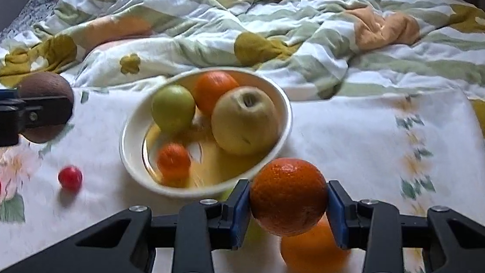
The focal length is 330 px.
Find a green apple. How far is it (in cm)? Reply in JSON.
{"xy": [172, 103], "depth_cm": 35.1}
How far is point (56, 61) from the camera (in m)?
0.889
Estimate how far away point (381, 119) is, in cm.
38.2
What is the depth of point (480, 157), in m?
0.309
